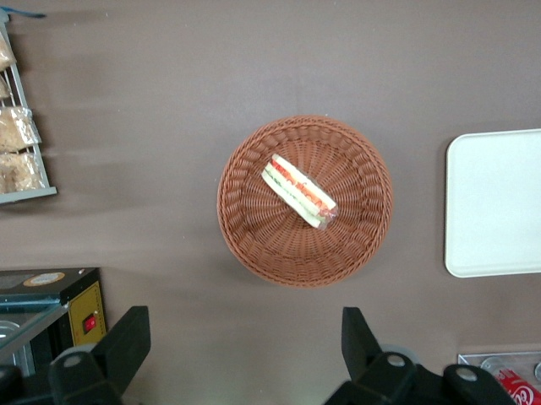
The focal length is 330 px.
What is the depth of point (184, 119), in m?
0.582
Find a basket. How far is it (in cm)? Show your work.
Location: (245, 245)
Endpoints: (217, 194), (391, 207)
Size in the image = sqrt((391 - 217)^2 + (207 - 194)^2) = 174 px
True size ≈ 29.2 cm
Depth = focal length * true size / size in the image = 330 * 29.2 / 174 = 55.4 cm
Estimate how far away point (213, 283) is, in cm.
63.4
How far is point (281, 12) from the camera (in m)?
0.550
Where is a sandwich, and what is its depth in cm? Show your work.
Location: (298, 191)
Endpoints: (287, 203), (310, 179)
Size in the image = sqrt((310 - 287)^2 + (203 - 179)^2) = 33 px
True size ≈ 5.1 cm
Depth = focal length * true size / size in the image = 330 * 5.1 / 33 = 51.0 cm
